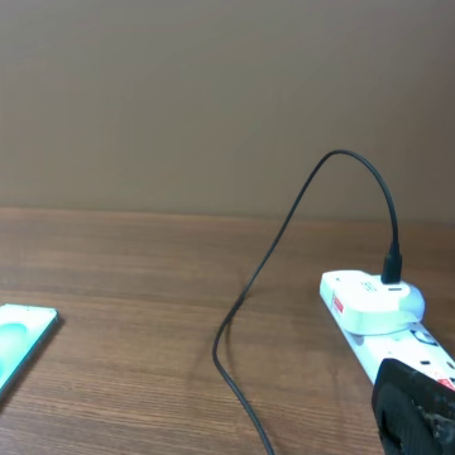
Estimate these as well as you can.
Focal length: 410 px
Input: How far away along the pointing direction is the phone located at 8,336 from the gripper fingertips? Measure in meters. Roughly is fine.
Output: 0.23
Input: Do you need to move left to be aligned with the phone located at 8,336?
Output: yes
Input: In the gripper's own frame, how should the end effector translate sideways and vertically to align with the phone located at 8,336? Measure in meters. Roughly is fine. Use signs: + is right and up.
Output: [-0.16, -0.18]
